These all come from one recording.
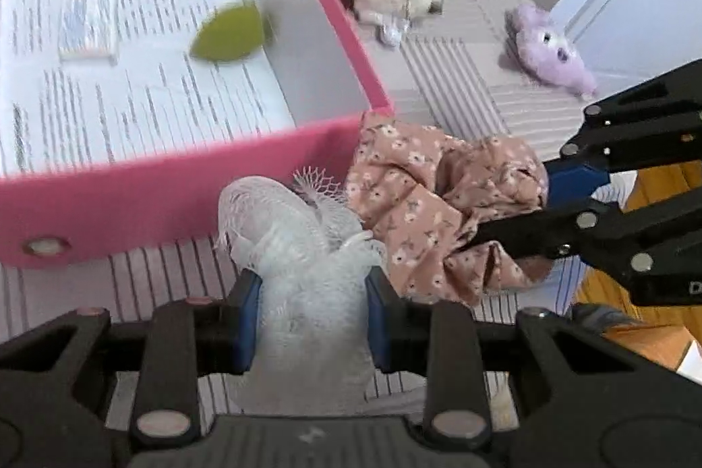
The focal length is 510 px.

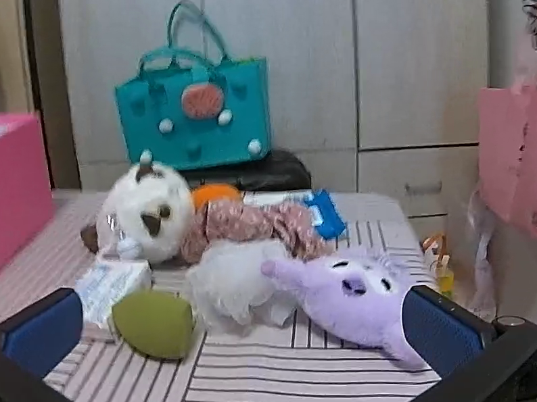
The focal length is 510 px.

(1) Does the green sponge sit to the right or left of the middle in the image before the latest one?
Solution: left
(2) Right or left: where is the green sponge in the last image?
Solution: left
